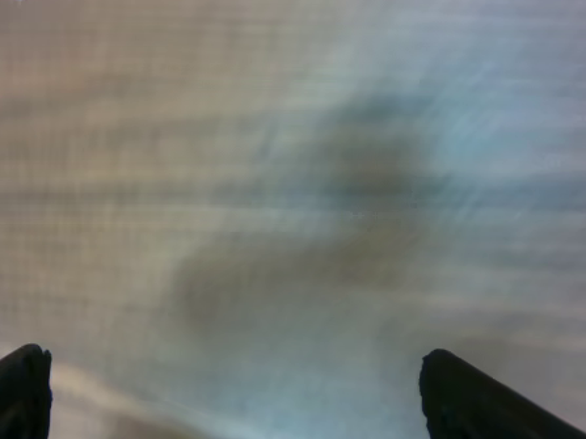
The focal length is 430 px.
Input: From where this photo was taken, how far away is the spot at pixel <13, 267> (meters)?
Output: I'd say 0.167 m.
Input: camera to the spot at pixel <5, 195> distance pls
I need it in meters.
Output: Depth: 0.165 m.
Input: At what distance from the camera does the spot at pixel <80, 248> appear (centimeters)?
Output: 16.0 cm, roughly.
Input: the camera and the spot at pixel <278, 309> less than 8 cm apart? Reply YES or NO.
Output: NO
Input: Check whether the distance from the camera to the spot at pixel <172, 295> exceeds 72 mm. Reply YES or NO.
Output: YES
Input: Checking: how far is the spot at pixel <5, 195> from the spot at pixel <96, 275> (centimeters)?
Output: About 5.4 cm apart.
